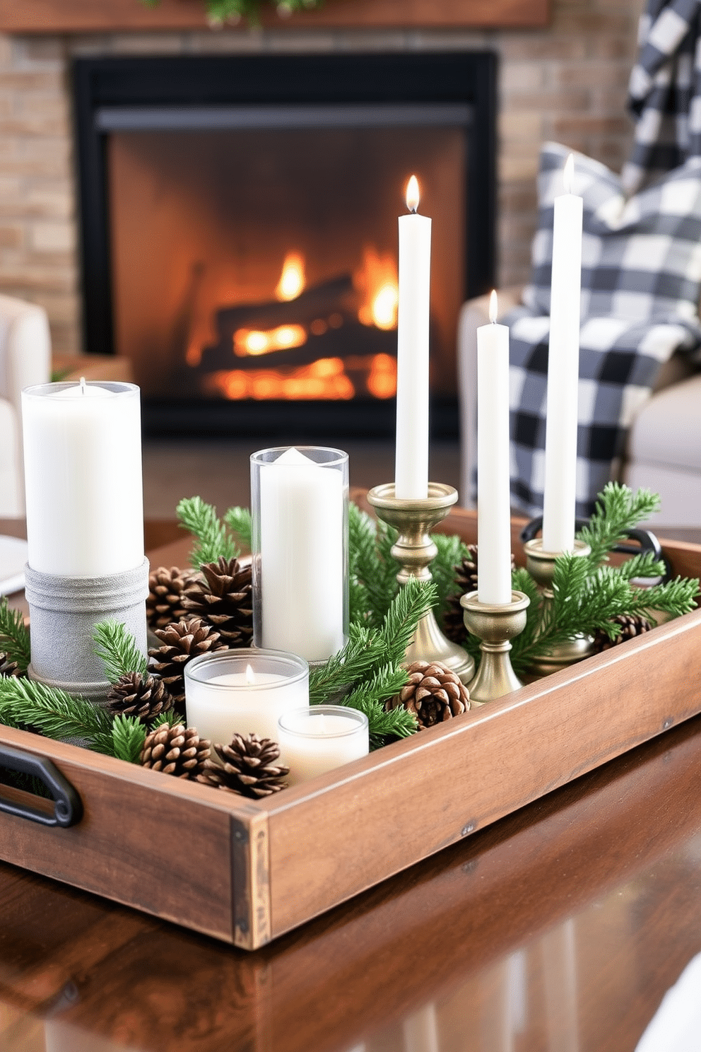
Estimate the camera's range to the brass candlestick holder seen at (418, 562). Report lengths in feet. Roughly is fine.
About 5 ft.
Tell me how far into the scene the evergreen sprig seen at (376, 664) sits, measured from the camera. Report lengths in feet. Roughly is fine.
About 5 ft.
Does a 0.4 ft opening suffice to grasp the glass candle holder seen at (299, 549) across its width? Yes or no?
Yes.
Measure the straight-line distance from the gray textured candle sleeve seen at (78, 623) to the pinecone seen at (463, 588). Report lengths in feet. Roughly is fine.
About 1 ft.
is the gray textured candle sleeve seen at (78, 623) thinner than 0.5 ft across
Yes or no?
Yes.
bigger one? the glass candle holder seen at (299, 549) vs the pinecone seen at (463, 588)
The glass candle holder.
